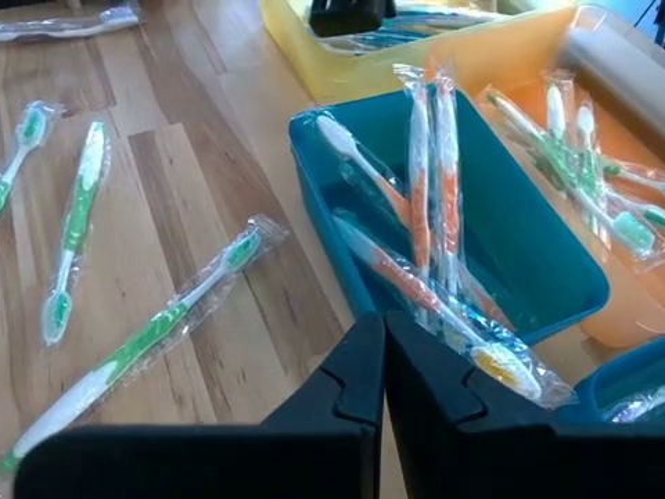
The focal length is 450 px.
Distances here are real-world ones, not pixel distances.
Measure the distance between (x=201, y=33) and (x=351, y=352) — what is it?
44.7cm

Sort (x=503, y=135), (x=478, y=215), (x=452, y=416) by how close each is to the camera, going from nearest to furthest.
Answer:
(x=452, y=416) → (x=478, y=215) → (x=503, y=135)

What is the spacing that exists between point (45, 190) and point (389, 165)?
9.97 inches

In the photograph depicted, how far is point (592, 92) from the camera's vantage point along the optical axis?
40.6 cm

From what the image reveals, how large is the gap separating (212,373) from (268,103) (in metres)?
0.237

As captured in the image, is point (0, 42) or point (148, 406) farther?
point (0, 42)

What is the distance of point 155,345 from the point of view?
26.9 cm

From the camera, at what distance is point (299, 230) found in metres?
0.320

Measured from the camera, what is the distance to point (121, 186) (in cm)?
33.5

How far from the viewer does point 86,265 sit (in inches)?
11.73

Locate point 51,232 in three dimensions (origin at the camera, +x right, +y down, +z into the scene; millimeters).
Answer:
(-192, -12, 311)

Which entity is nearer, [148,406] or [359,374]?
[359,374]

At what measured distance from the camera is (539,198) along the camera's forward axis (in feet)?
0.863

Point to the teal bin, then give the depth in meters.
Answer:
(475,264), 0.297 meters

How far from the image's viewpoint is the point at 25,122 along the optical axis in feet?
1.188

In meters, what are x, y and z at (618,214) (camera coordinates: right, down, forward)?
(0.203, -0.025, 0.310)

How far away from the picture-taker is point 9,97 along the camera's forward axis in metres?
0.380

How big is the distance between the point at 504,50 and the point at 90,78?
36.0 centimetres
